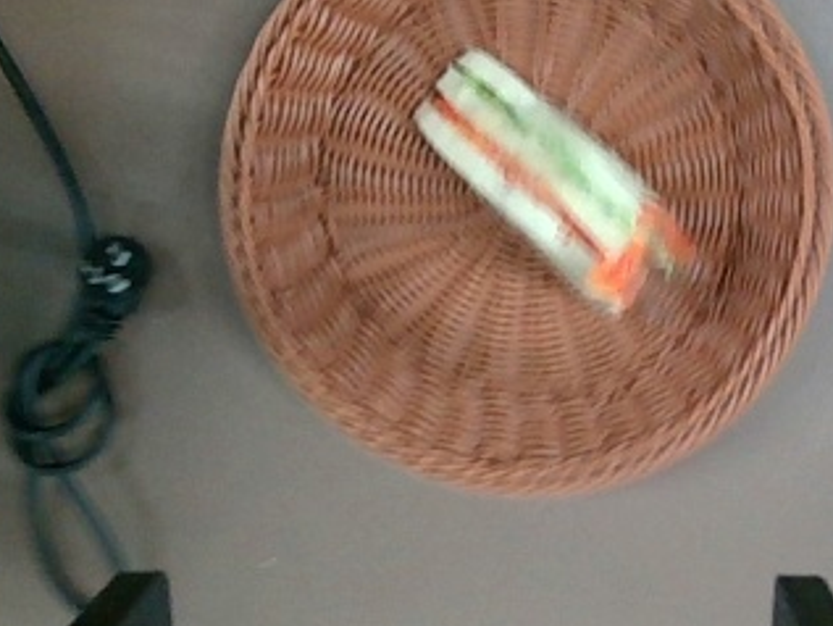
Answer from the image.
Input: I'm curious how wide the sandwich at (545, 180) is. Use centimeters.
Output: 5.0
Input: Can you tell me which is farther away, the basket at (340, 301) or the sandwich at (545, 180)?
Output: basket
